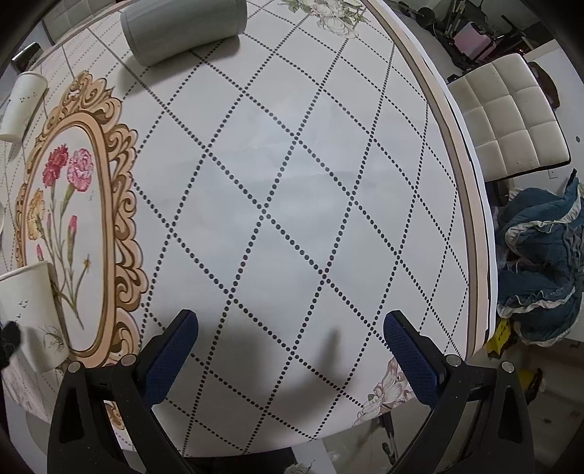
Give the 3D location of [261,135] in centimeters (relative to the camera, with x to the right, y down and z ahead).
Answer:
(-2.1, -8.3, 15.2)

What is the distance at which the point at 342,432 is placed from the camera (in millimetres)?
167

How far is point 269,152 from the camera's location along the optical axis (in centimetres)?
15.3

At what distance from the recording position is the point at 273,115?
6.03 inches

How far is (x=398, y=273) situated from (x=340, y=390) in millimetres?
112

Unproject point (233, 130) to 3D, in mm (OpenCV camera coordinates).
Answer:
(-43, -88, 148)

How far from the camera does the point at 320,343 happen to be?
159mm

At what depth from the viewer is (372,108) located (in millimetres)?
168

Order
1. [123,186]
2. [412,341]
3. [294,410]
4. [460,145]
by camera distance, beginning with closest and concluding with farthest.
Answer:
1. [412,341]
2. [123,186]
3. [294,410]
4. [460,145]

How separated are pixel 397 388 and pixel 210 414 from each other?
6.92 inches

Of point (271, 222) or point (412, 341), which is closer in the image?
point (412, 341)

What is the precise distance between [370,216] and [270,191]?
3.09 inches

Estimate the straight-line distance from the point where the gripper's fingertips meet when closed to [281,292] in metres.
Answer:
0.026

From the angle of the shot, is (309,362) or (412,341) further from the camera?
(309,362)

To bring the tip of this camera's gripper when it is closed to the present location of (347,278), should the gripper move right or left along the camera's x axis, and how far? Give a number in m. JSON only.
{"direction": "right", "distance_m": 0.041}

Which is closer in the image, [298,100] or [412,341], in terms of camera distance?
[412,341]

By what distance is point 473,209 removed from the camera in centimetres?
19.0

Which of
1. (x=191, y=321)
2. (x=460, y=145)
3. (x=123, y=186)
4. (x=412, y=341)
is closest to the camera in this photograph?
(x=412, y=341)

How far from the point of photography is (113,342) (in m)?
0.130

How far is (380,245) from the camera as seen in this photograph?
167mm

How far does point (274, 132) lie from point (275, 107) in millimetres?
25

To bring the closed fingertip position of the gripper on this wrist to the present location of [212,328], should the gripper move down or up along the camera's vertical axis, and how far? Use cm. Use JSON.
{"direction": "down", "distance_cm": 2.1}

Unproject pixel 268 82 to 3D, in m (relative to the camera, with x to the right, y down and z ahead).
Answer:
(-0.019, -0.140, 0.152)

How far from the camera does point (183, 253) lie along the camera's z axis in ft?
0.468

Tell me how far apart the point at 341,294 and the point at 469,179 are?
0.206m

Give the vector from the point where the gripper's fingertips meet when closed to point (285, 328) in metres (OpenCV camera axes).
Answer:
(-0.004, 0.021, 0.025)

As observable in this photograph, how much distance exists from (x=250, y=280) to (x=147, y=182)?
0.106m
